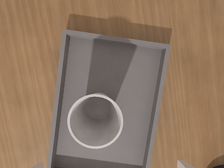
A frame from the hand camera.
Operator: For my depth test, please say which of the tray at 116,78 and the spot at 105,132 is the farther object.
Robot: Probably the tray at 116,78.
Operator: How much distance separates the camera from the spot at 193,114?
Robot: The camera is 30.2 cm from the spot at 193,114.
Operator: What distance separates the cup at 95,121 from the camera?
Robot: Depth: 28.0 cm.
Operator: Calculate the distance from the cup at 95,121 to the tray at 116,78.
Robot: Straight line: 8.0 cm.
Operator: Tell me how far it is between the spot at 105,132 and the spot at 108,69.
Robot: Somewhere around 10.5 cm.
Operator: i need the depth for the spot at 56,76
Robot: Estimated at 28.7 cm.
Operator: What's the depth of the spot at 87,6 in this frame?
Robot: Estimated at 27.9 cm.
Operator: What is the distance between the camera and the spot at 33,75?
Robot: Looks like 28.6 cm.
